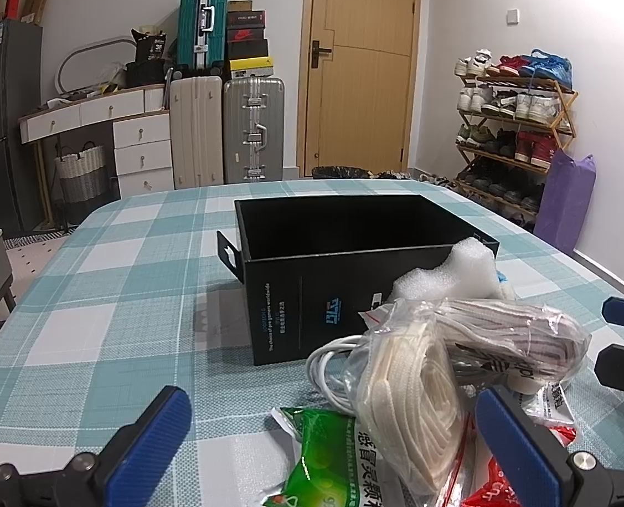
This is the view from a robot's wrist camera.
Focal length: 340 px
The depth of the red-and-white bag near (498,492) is 100 mm.
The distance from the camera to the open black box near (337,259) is 187 mm.
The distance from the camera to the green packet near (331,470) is 123 mm.
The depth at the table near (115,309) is 253 mm.
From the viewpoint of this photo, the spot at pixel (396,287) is 199 mm away.
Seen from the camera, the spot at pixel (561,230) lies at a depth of 1189 mm.
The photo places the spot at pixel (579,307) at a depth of 271 mm.
